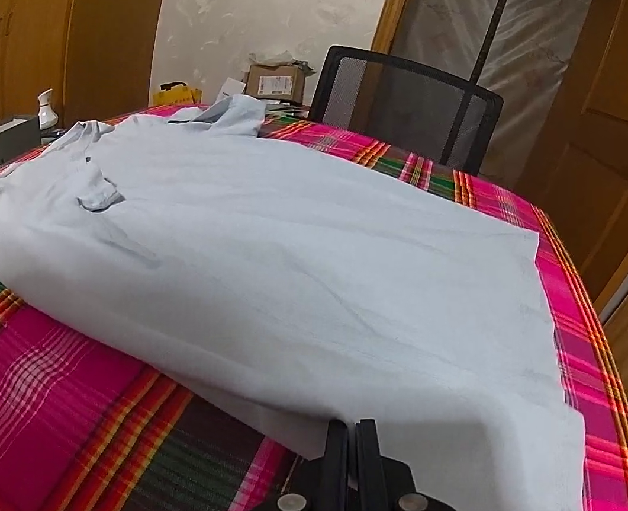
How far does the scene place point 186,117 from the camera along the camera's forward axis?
0.482 m

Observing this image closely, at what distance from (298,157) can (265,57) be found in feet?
3.454

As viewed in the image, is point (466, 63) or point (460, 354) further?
point (466, 63)

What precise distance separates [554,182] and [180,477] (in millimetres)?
1463

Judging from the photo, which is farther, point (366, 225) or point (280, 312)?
point (366, 225)

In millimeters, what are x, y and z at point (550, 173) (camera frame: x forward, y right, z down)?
(1210, 912, -376)

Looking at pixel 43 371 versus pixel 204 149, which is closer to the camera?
pixel 43 371

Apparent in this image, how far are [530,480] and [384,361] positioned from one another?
3.67 inches

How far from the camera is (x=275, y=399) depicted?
0.451ft

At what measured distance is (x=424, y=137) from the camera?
815 mm

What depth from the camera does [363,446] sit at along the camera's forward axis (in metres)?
0.099

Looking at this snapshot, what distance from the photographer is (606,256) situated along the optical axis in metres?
0.711

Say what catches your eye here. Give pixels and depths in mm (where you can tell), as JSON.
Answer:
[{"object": "black mesh chair", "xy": [408, 102]}, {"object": "shirt", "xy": [296, 250], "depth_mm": 251}]

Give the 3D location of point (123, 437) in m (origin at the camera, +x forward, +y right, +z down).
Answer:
(0.122, -0.082, 0.069)

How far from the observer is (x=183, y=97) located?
4.549ft

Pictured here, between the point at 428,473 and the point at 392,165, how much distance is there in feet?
1.419

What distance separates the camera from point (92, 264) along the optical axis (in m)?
0.194

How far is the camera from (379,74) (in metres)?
0.784
